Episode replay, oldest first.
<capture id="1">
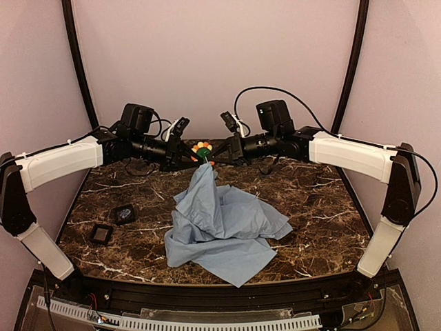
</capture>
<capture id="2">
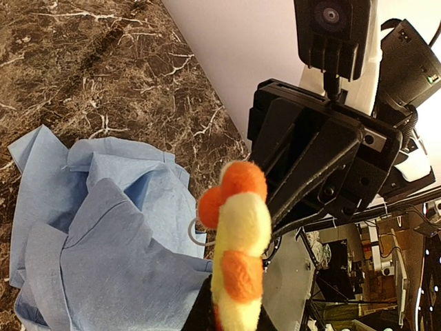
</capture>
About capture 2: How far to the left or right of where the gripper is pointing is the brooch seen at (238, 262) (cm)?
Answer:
Right by 0.3 cm.
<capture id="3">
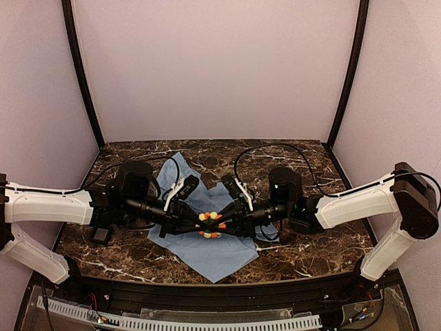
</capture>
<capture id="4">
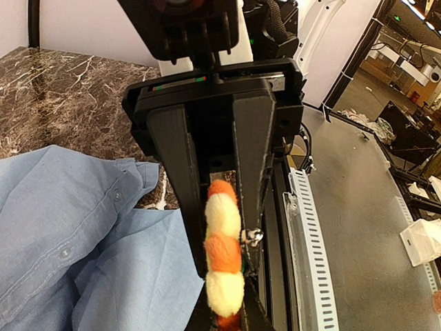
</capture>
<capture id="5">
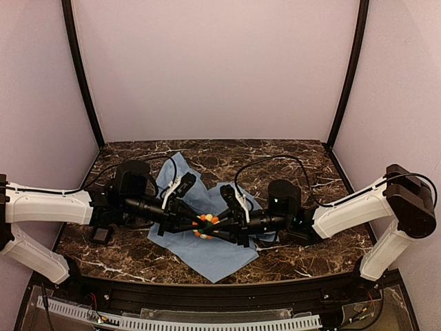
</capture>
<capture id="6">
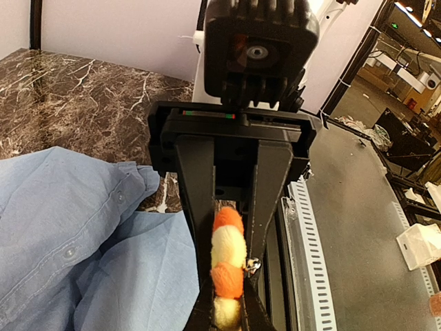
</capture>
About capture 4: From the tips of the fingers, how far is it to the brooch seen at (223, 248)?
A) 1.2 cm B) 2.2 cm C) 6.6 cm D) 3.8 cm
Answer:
D)
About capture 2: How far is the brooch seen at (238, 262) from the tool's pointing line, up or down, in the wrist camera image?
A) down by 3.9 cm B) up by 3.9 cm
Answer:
B)
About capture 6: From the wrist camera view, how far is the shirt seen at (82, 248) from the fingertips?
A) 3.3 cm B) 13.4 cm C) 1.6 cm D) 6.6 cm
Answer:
B)
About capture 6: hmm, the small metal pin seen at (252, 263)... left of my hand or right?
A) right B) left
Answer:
A)
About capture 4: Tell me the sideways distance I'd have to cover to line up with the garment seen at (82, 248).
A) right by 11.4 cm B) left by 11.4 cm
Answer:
B)
